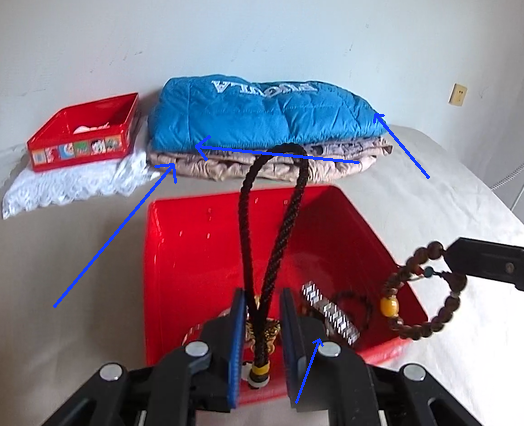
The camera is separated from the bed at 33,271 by 0.284 meters.
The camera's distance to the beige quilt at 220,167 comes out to 0.485 meters.
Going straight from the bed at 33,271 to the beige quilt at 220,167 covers 0.353 meters.
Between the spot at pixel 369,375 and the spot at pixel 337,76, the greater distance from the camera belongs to the spot at pixel 337,76.
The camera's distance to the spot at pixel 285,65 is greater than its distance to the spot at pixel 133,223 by 0.308 meters.
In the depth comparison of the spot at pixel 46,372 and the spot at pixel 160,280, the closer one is the spot at pixel 46,372.
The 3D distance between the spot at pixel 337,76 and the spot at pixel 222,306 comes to 0.725 meters.
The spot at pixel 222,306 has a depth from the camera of 0.290 meters.
